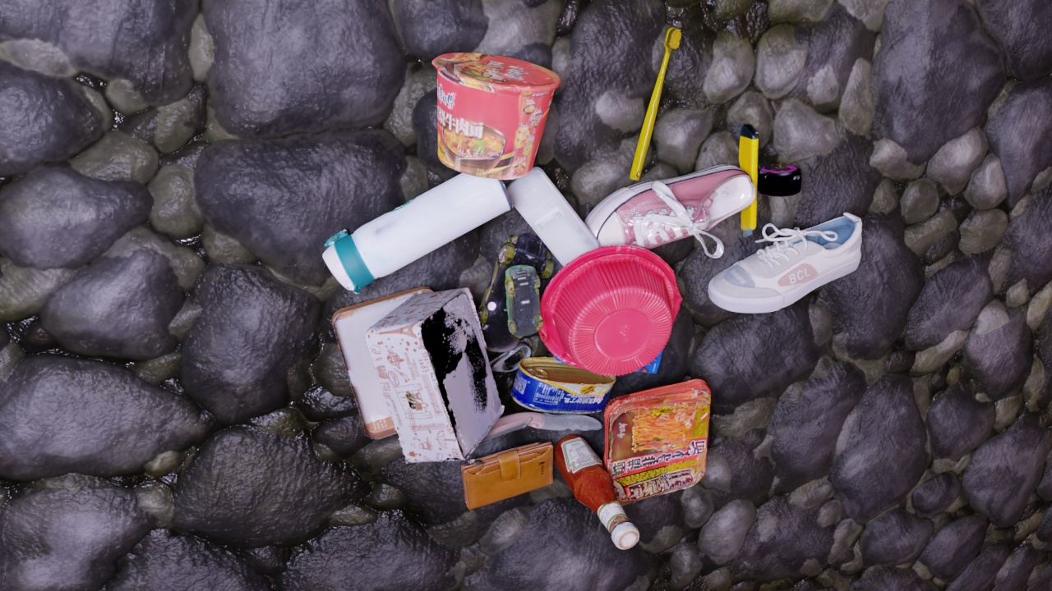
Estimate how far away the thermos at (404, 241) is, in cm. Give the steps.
Opposite edges: (331, 274), (501, 181)
Actual size across the line of sight ≈ 22.8 cm
Size in pixels = sqrt((501 - 331)^2 + (274 - 181)^2) = 194 px
Focal length ≈ 750 px
Depth = focal length * actual size / size in pixels = 750 * 22.8 / 194 = 88.1 cm
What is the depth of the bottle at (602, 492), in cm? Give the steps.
Opposite edges: (562, 437), (631, 548)
Actual size across the line of sight ≈ 17.8 cm
Size in pixels = sqrt((631 - 562)^2 + (548 - 437)^2) = 131 px
Depth = focal length * actual size / size in pixels = 750 * 17.8 / 131 = 101.9 cm
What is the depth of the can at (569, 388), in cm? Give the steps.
Opposite edges: (516, 374), (606, 403)
Actual size across the line of sight ≈ 13.0 cm
Size in pixels = sqrt((606 - 516)^2 + (403 - 374)^2) = 95 px
Depth = focal length * actual size / size in pixels = 750 * 13.0 / 95 = 102.6 cm
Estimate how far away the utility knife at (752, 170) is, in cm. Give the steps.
Opposite edges: (748, 124), (746, 236)
Actual size across the line of sight ≈ 15.1 cm
Size in pixels = sqrt((748 - 746)^2 + (236 - 124)^2) = 112 px
Depth = focal length * actual size / size in pixels = 750 * 15.1 / 112 = 101.1 cm
